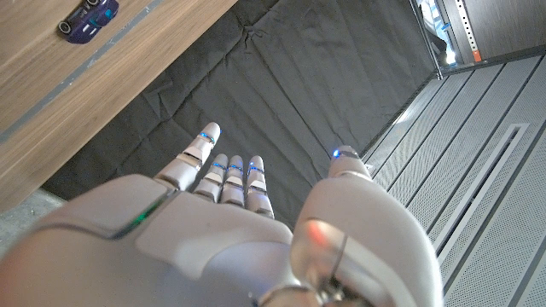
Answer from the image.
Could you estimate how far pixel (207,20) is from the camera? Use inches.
19.9
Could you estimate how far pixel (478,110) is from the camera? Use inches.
60.7
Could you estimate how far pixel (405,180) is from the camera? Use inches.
62.4
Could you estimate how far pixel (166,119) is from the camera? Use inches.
25.2
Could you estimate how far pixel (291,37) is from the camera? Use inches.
29.9
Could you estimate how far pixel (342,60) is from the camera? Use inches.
34.4
